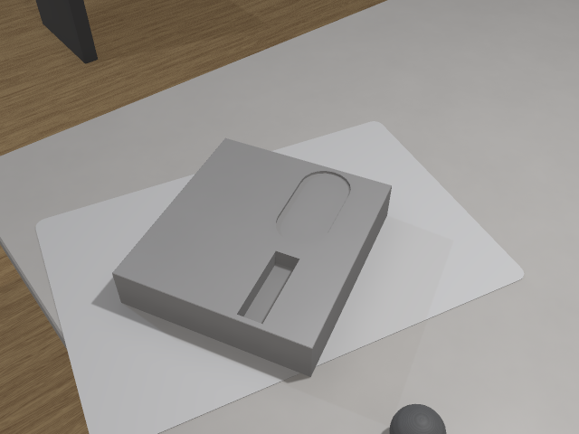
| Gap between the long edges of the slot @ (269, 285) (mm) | 24 |
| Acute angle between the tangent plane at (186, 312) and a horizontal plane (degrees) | 90 |
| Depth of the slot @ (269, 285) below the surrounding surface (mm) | 17 |
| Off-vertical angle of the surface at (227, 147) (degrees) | 90 |
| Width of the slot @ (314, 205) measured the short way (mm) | 53 |
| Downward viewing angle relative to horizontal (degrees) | 45 |
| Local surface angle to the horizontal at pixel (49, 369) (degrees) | 0 |
